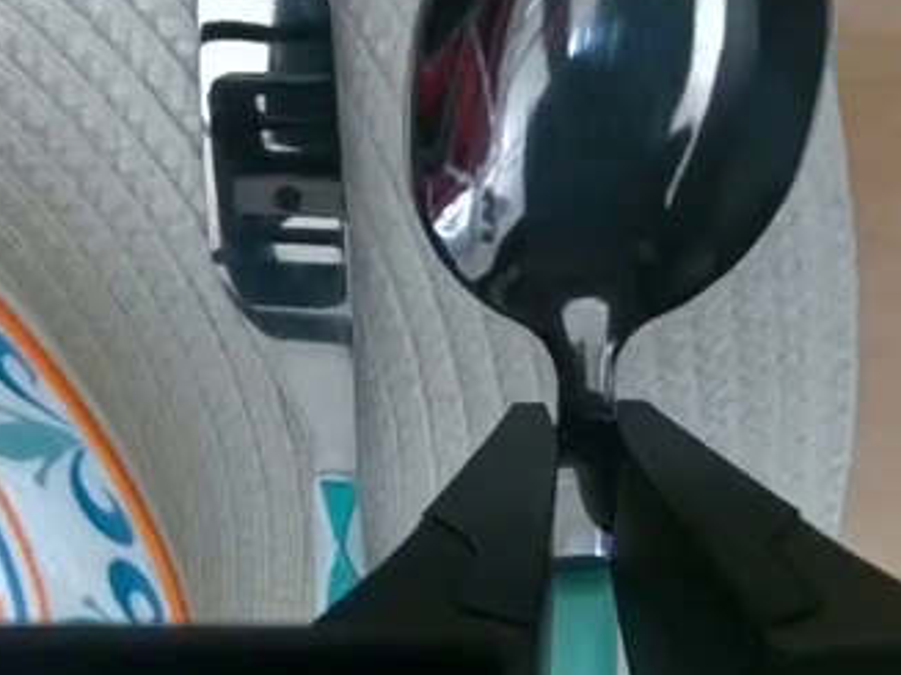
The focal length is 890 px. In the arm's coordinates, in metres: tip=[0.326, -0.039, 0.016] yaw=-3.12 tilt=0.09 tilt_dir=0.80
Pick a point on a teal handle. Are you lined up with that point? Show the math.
Teal handle: at (574, 615)
Spot straight below the gripper: (572, 369)
Offset right in the picture ~ 0.000 m
Offset up in the picture ~ -0.008 m
Picture right, in the arm's axes = (cos(yaw), sin(yaw)) = (cos(-3.12), sin(-3.12)) = (-1.000, -0.022)
Picture up, in the arm's axes = (-sin(yaw), cos(yaw)) = (0.022, -1.000)
Move = offset right * picture right + offset up * picture up = 0.000 * (-1.000, -0.022) + (-0.008) * (0.022, -1.000) = (0.000, 0.008) m
Target = tip + move = (0.326, -0.039) + (0.000, 0.008) = (0.326, -0.031) m
Length of the move = sqrt(0.000**2 + 0.008**2) = 0.008 m
Lined up (within 0.02 m)? 0.008 < 0.02, so yes
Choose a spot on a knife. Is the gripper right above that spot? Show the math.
Knife: at (274, 169)
Spot straight below the gripper: (572, 369)
Offset right in the picture ~ -0.038 m
Offset up in the picture ~ 0.029 m
Picture right, in the arm's axes = (cos(yaw), sin(yaw)) = (cos(-3.12), sin(-3.12)) = (-1.000, -0.022)
Picture up, in the arm's axes = (-sin(yaw), cos(yaw)) = (0.022, -1.000)
Move = offset right * picture right + offset up * picture up = -0.038 * (-1.000, -0.022) + 0.029 * (0.022, -1.000) = (0.039, -0.028) m
Target = tip + move = (0.326, -0.039) + (0.039, -0.028) = (0.365, -0.067) m
Length of the move = sqrt(0.039**2 + (-0.028)**2) = 0.048 m
Lined up (within 0.02 m)? 0.048 >= 0.02, so no
